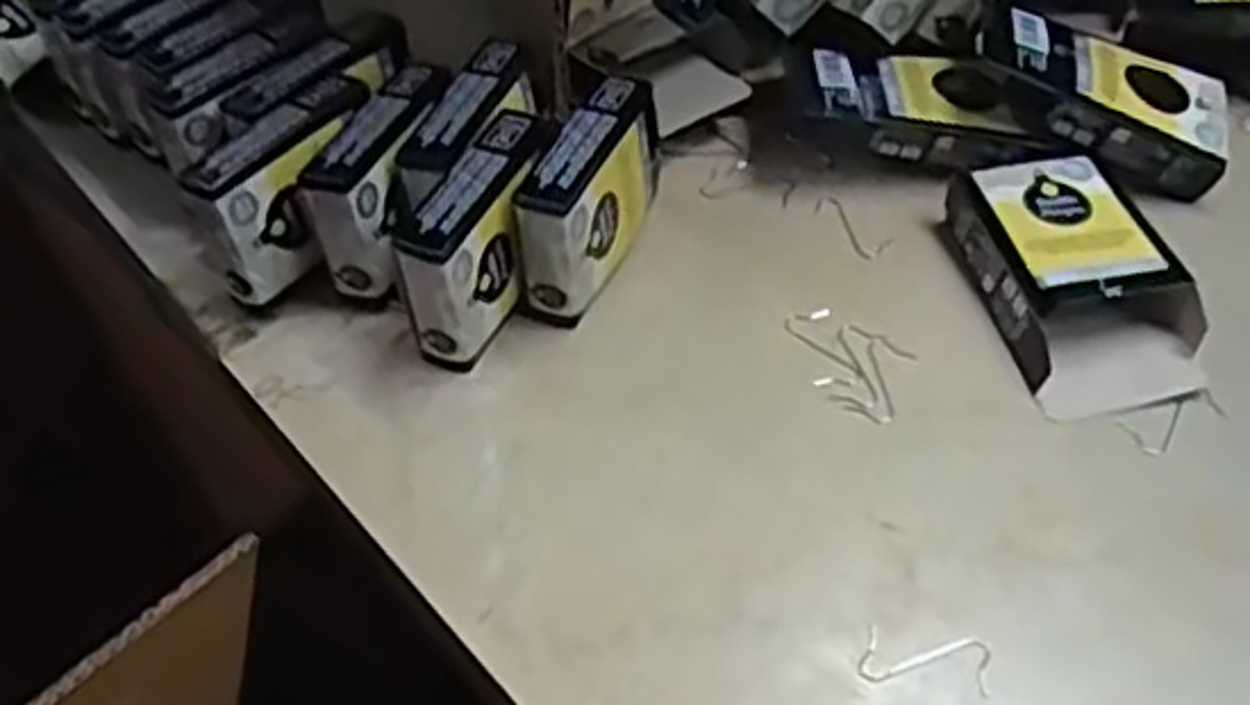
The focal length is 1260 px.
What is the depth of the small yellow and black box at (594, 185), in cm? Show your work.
Endpoints: (654, 99), (523, 294)
Actual size ≈ 8.1 cm
Size in the image = √((654 - 523)² + (294 - 99)²) = 235 px
Distance from the camera = focal length × actual size / size in the image = 1260 × 8.1 / 235 = 43.4 cm
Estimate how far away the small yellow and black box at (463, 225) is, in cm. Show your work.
Endpoints: (505, 109), (448, 369)
Actual size ≈ 8.9 cm
Size in the image = √((505 - 448)² + (369 - 109)²) = 266 px
Distance from the camera = focal length × actual size / size in the image = 1260 × 8.9 / 266 = 42.2 cm
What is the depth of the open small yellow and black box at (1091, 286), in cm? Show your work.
Endpoints: (1018, 162), (1154, 405)
Actual size ≈ 9.4 cm
Size in the image = √((1154 - 1018)² + (405 - 162)²) = 278 px
Distance from the camera = focal length × actual size / size in the image = 1260 × 9.4 / 278 = 42.6 cm
